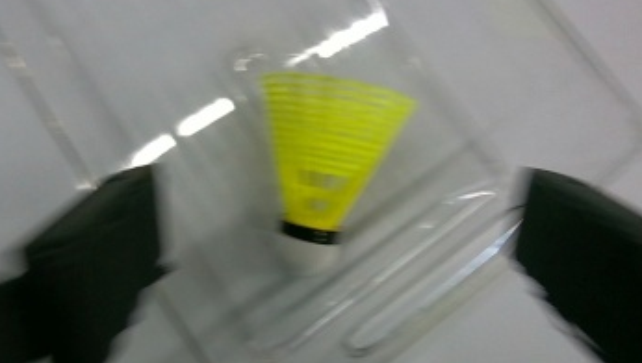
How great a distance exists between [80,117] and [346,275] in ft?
0.48

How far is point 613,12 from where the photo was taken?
238mm

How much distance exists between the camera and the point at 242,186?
19.2cm

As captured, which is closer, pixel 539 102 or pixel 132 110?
pixel 132 110

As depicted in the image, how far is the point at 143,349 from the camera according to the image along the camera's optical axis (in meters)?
0.17

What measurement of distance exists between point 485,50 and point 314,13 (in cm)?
9.5

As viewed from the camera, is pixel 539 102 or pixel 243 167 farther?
pixel 539 102

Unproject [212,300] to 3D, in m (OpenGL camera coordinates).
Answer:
(-0.049, -0.054, -0.182)

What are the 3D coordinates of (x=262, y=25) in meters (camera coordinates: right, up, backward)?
(-0.031, 0.082, -0.207)

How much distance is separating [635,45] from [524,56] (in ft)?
0.23

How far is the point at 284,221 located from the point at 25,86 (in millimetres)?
146

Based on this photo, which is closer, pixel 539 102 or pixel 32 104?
pixel 32 104

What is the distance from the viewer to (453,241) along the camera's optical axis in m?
0.20

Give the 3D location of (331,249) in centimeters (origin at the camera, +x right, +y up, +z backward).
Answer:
(0.4, -2.8, -16.5)

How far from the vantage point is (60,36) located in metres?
0.19

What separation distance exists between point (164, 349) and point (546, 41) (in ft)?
0.83

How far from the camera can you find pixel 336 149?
165 millimetres

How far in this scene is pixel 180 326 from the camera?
0.18 m

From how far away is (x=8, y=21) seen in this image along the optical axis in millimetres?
190

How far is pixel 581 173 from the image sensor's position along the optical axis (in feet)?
0.71

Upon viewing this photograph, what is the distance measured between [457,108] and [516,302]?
3.98 inches
